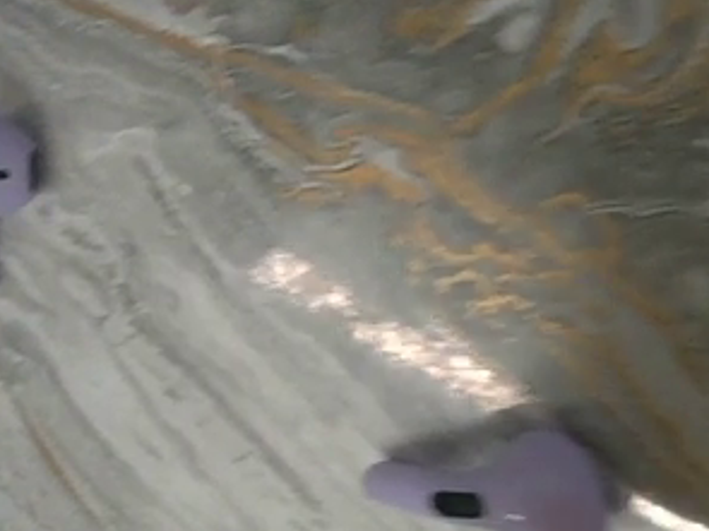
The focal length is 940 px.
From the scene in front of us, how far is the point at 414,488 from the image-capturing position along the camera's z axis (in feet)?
0.370

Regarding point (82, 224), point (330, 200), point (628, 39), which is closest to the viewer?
point (628, 39)

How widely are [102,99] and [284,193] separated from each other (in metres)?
0.032

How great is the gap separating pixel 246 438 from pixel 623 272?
0.062 m

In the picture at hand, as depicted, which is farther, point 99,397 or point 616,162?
point 99,397

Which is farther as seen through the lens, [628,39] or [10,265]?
[10,265]

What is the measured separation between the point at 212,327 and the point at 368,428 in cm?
2.7

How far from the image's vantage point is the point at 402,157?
0.114 metres

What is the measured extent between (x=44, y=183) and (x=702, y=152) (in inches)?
3.78

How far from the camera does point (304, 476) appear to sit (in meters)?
0.134

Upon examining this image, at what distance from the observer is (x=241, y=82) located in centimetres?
12.2

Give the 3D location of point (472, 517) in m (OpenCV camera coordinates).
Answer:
(0.013, 0.029, 0.104)

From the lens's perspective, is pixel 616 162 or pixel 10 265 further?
pixel 10 265

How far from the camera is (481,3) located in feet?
0.342

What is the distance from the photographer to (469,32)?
106 mm

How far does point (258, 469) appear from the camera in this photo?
13.8 cm

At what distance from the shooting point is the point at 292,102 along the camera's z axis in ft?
0.392

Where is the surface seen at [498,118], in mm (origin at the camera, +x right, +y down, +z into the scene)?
(16, -16, 106)

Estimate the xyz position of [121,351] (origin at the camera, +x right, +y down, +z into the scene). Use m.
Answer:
(-0.036, 0.014, 0.146)

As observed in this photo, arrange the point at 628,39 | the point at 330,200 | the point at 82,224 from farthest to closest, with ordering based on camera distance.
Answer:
the point at 82,224, the point at 330,200, the point at 628,39

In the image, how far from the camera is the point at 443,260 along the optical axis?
11.4 centimetres

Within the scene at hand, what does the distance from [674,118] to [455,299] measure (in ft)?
0.108

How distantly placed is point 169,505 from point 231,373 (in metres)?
0.030
